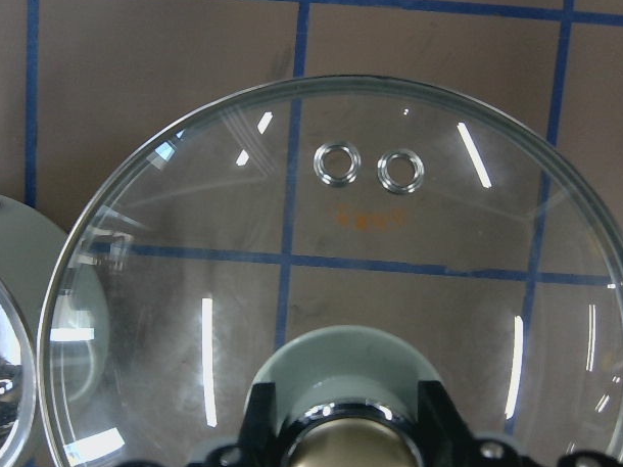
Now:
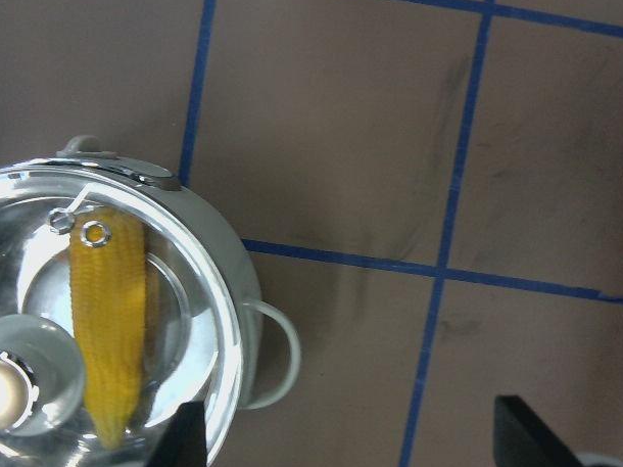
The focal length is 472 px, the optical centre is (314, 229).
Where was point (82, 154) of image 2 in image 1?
out of view
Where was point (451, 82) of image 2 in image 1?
[276, 73]
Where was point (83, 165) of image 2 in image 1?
out of view
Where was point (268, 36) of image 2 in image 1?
[92, 45]
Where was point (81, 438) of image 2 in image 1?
out of view
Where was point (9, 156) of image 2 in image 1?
out of view
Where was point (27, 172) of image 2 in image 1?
out of view
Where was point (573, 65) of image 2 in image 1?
[398, 45]
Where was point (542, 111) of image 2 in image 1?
[371, 95]
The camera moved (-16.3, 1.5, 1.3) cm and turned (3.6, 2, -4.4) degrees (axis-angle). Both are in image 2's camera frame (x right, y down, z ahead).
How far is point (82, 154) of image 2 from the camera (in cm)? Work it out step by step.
In image 1: out of view, so can't triangulate
Depth: about 31.8 cm
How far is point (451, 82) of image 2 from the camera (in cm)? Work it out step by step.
In image 1: (276, 73)
Lens distortion: small
Without the rotation = (276, 73) rotated by (-3.6, -2, 4.4) degrees = (271, 102)
Parallax in x = 271 - 451 = -180 px
Pixels from centre = 271 - 314 = -43 px
Depth = (focal length * move right - pixels from centre * move ahead) / parallax = (472 * (-16.3) - (-43) * 1.3) / (-180) = (-7693.6 - (-55.9)) / (-180) = -7637.7 / (-180) = 42.4 cm
